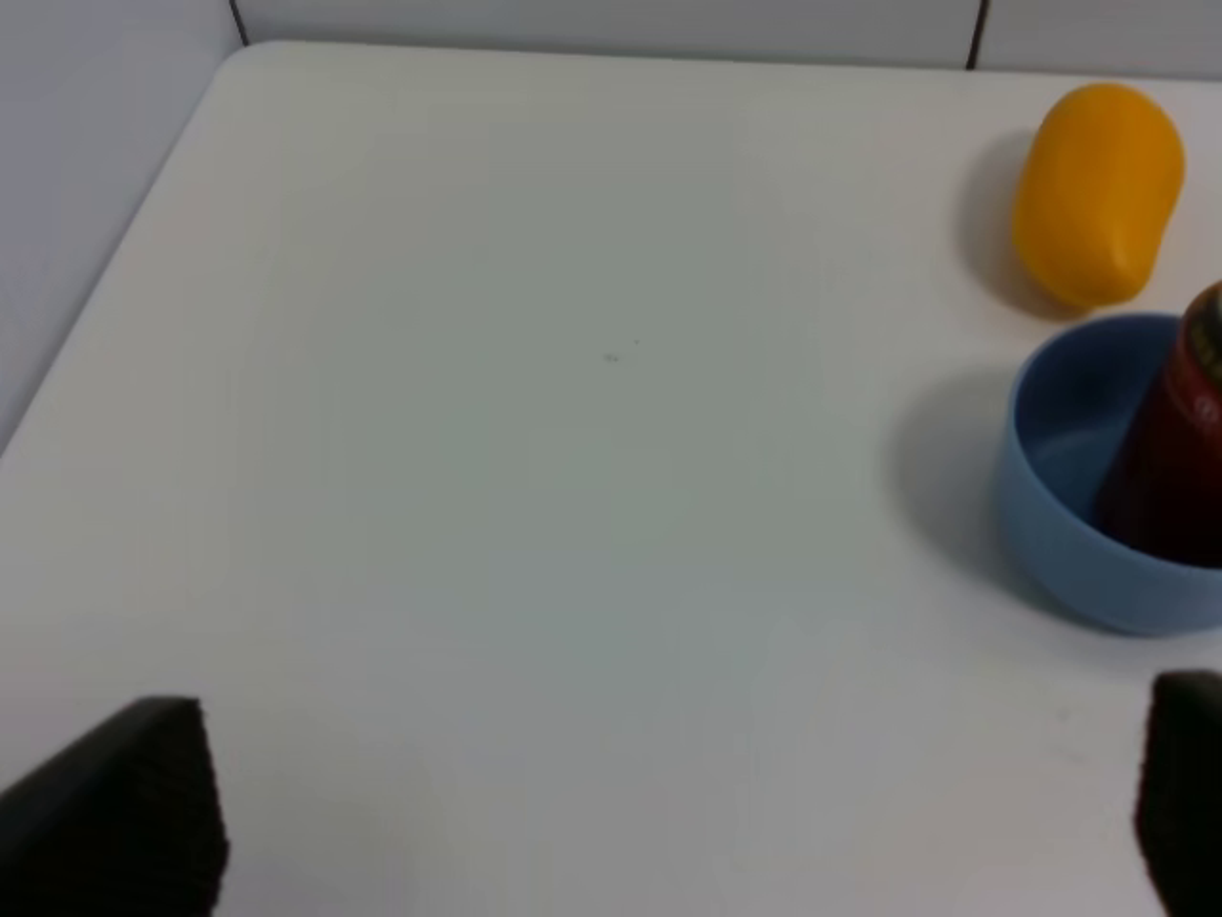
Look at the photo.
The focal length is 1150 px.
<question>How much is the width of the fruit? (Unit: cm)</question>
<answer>That'd be about 6.2 cm.</answer>
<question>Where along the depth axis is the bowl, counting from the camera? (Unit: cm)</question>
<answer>Depth: 38.5 cm.</answer>
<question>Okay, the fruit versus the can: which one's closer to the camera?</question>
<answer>Looks like the can.</answer>
